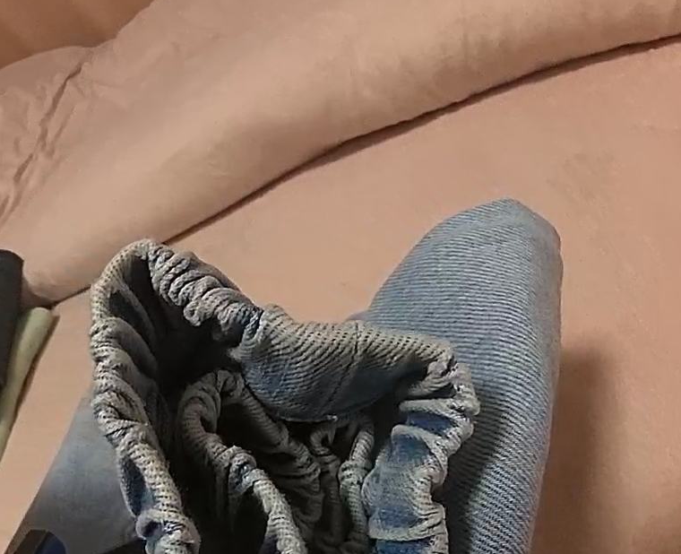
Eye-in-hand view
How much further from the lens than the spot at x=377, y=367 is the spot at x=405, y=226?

That's about 20.3cm.

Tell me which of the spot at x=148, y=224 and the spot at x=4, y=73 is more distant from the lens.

The spot at x=4, y=73 is deeper.

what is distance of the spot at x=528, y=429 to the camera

It's 8.9cm away.

